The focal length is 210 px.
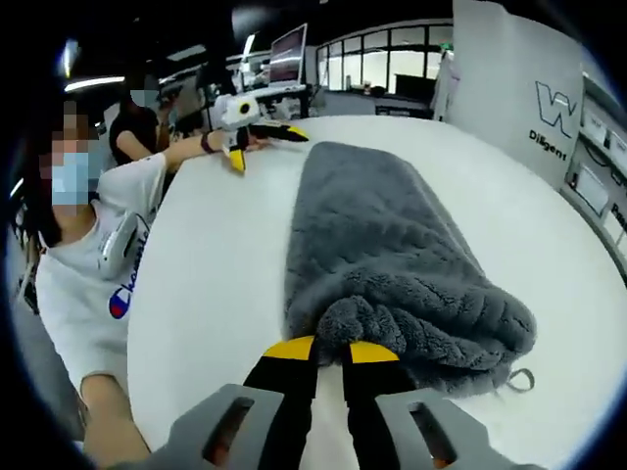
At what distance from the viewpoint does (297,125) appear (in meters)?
0.59

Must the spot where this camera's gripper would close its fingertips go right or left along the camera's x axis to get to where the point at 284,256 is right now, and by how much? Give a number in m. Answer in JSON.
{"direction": "left", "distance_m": 0.051}

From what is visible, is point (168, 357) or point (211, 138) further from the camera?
point (211, 138)

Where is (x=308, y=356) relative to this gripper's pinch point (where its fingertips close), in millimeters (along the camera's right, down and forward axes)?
(-19, -5, -43)

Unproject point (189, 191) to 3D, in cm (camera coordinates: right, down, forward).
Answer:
(-24.7, -9.9, 30.8)

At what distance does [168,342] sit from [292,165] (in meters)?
0.33

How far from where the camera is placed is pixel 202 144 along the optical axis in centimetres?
41.5

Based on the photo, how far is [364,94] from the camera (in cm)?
187.1

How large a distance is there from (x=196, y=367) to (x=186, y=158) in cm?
55.2

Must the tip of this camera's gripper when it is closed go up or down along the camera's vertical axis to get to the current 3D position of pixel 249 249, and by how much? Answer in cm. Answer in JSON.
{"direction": "up", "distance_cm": 5.2}

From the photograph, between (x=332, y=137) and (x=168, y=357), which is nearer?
(x=168, y=357)

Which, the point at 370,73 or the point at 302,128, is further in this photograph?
the point at 370,73

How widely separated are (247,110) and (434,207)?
384 mm

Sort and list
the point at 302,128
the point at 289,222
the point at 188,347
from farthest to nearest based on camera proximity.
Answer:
the point at 302,128
the point at 289,222
the point at 188,347

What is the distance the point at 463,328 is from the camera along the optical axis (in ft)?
0.33

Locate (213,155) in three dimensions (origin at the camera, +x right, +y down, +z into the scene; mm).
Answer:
(-290, -233, 440)

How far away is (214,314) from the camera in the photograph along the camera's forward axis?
151mm

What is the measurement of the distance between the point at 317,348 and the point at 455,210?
0.27 m

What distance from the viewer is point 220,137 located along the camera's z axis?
403 mm

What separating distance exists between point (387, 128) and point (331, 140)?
0.26m

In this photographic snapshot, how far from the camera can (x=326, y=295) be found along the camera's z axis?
0.13 m

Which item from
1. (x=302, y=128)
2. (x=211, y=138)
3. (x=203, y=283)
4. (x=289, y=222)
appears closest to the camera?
(x=203, y=283)

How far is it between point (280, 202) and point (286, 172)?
9.2 centimetres

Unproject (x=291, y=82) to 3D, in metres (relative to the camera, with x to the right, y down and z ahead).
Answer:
(-0.115, -0.548, 0.531)

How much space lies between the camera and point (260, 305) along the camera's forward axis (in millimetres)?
159

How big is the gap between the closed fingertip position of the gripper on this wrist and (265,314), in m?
0.07

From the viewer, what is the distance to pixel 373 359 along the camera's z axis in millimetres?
79
